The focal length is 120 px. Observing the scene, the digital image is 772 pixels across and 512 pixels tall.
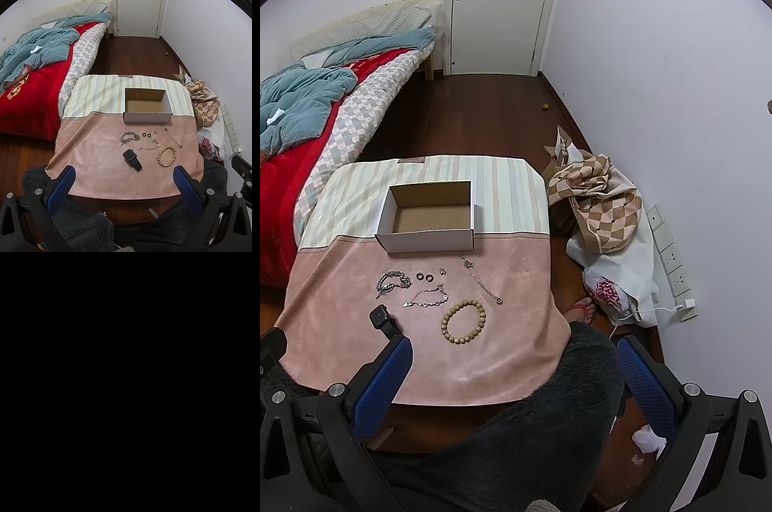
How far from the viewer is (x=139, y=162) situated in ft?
1.28

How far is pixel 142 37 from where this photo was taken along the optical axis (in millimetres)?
1925

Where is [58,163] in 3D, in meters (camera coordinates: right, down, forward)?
(-0.246, 0.135, 0.367)

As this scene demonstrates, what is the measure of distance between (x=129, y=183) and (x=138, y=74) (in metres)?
1.23

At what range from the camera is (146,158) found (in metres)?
0.40

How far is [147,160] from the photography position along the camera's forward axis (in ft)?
1.29

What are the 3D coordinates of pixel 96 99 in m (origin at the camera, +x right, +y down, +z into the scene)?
(-0.128, -0.117, 0.503)

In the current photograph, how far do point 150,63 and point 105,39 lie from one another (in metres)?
1.13

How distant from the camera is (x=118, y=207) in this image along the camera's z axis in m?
0.68

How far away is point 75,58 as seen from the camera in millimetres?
646

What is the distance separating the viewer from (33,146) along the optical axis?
82.9 cm

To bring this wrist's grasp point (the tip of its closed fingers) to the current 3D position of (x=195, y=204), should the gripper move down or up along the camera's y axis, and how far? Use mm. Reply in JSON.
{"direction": "down", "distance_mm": 17}

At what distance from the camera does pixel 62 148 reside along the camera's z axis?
37.9cm

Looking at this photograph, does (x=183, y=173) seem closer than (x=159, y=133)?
Yes

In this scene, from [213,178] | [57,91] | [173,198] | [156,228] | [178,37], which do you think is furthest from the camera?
[178,37]

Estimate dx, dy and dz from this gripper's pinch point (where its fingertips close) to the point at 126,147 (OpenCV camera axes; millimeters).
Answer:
(3, 34, 286)

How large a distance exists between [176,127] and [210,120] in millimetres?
516

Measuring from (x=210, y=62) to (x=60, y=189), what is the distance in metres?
1.33

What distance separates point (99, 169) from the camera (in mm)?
374

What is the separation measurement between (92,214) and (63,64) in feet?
2.52

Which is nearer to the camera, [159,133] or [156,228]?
[156,228]

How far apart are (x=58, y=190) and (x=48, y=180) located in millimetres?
346

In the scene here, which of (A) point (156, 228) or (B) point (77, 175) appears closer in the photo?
(A) point (156, 228)

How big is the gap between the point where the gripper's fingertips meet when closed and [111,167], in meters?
0.27

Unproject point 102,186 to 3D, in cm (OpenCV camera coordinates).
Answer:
(-7.5, 19.6, 34.6)

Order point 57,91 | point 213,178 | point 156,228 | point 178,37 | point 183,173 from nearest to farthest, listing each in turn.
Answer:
1. point 183,173
2. point 156,228
3. point 213,178
4. point 57,91
5. point 178,37

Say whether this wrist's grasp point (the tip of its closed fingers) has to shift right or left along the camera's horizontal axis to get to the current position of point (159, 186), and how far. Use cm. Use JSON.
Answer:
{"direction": "right", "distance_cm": 11.7}
